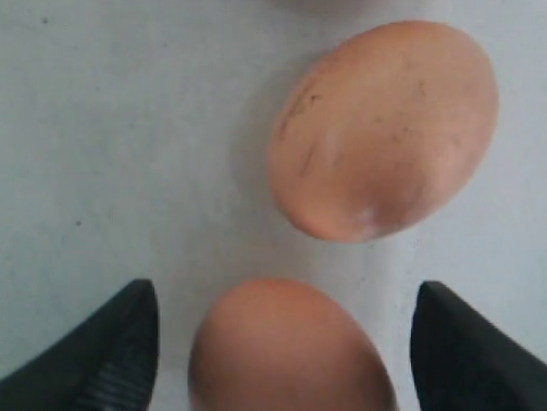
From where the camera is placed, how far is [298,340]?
0.346ft

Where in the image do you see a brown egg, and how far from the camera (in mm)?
(288, 373), 103 mm

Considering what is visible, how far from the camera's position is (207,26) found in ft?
0.440

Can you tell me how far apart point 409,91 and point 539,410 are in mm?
60

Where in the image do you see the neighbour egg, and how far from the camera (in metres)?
[386, 133], 0.104 metres

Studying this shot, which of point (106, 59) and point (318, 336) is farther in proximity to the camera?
point (106, 59)

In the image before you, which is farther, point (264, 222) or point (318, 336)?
point (264, 222)

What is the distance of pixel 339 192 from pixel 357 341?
31mm

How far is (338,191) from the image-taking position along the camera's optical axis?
10.7 centimetres

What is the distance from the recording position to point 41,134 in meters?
0.128

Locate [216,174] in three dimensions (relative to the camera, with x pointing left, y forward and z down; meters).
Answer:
(0.015, 0.139, -0.008)

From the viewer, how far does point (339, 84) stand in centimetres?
10.8

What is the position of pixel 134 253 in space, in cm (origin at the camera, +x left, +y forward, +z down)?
(3.5, 13.6, 1.2)

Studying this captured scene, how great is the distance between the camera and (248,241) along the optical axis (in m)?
0.143

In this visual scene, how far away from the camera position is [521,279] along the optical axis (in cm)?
16.5

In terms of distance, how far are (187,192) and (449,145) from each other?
2.59 inches

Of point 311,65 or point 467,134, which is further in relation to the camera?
point 311,65

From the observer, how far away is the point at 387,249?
153mm

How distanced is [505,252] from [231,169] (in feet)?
0.288
